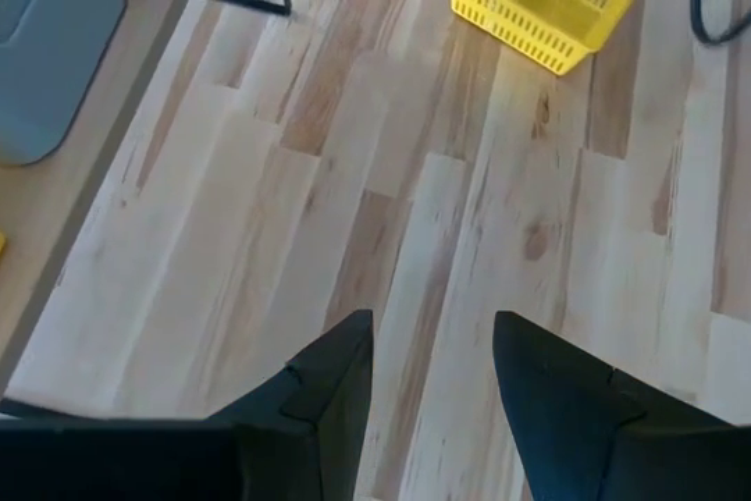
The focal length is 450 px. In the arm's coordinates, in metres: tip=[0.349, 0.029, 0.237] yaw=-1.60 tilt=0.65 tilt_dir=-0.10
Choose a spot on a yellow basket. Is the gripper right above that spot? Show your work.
Yellow basket: at (556, 29)
Spot straight below the gripper: (400, 373)
Offset right in the image: about 0.133 m
Offset up in the image: about 0.281 m
Image right, in the arm's axes = (cos(yaw), sin(yaw)) = (cos(-1.60), sin(-1.60)) = (-0.029, -1.000)
Image up, in the arm's axes = (-sin(yaw), cos(yaw)) = (1.000, -0.029)
Move = offset right * image right + offset up * image up = 0.133 * (-0.029, -1.000) + 0.281 * (1.000, -0.029) = (0.277, -0.141) m
New position = tip + move = (0.349, 0.029) + (0.277, -0.141) = (0.626, -0.112) m
Length of the move = sqrt(0.277^2 + (-0.141)^2) = 0.311 m
Lined up (within 0.02 m)? 0.311 >= 0.02, so no
